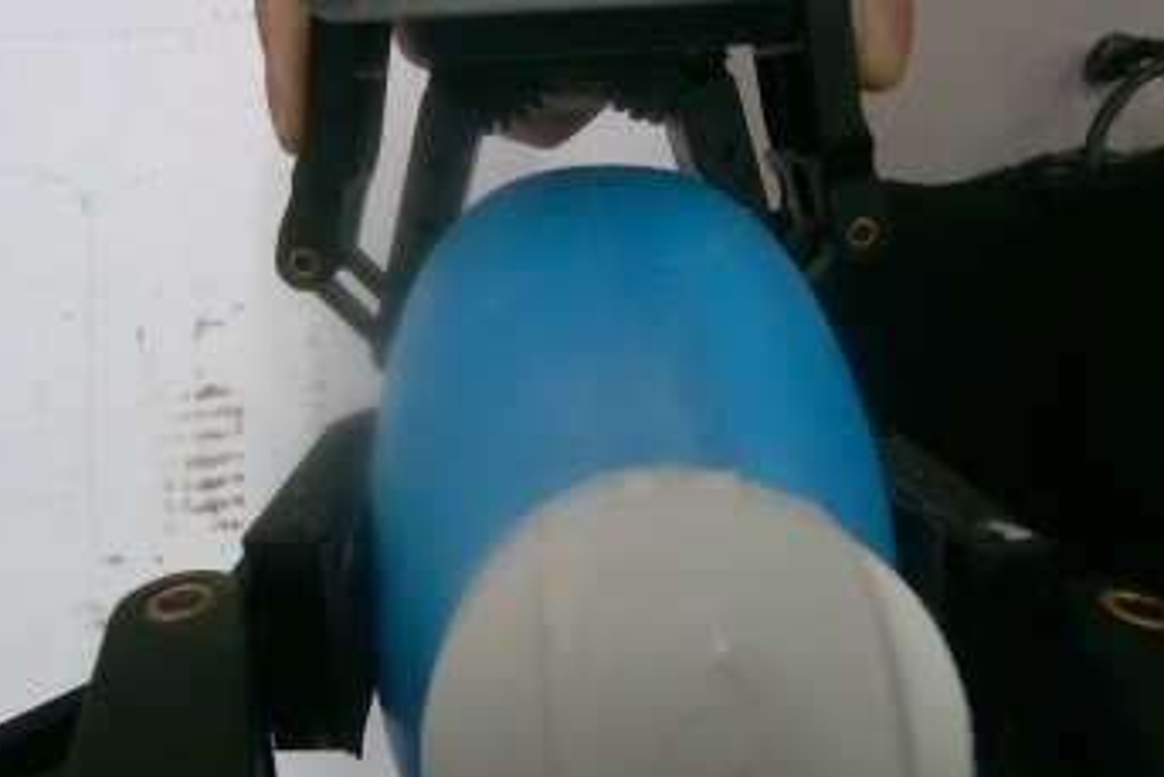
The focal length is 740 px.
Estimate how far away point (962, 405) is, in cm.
43.1
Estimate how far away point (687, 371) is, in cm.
7.2
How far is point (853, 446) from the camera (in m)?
0.08
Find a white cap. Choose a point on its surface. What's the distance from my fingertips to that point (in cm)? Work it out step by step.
Where the fingertips would meet: at (593, 456), depth: about 11.4 cm
White cap: at (697, 666), depth: about 5.3 cm
Forward = object depth - fingertip depth = 5.3 - 11.4 = -6.1 cm
Right of the fingertips: about 0.2 cm
Down from the fingertips: about 1.1 cm
Total distance = sqrt(forward^2 + right^2 + down^2) = sqrt((-6.1)^2 + 0.2^2 + 1.1^2) = 6.2 cm
